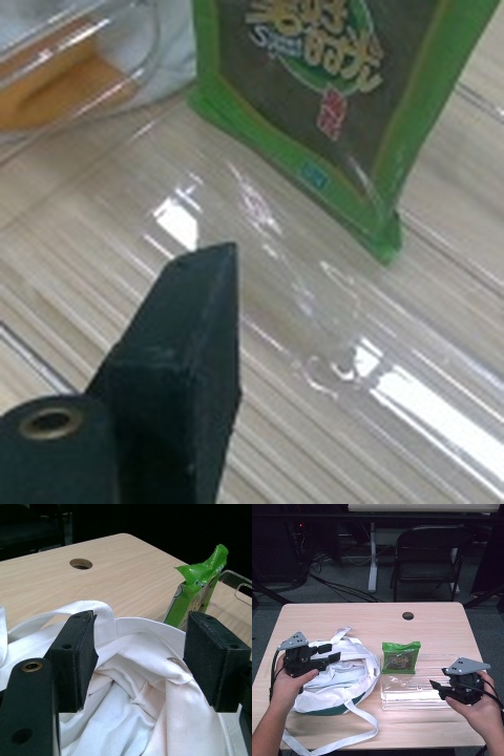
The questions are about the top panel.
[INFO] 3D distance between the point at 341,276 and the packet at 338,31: 10 centimeters
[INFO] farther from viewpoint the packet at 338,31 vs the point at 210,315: the packet at 338,31
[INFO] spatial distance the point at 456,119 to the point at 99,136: 16 centimeters
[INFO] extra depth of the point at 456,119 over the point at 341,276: 5 centimeters
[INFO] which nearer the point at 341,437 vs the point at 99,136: the point at 341,437
